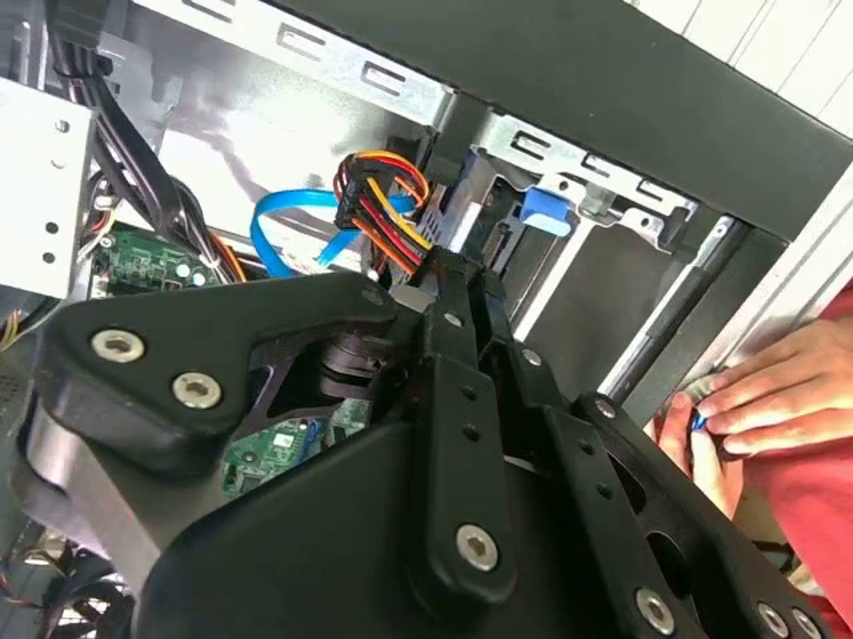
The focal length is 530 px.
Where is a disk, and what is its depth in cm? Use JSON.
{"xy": [545, 207], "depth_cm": 18.0}
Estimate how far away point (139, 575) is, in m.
0.061
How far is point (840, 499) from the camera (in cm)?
58.8
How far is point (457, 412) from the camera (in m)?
0.084
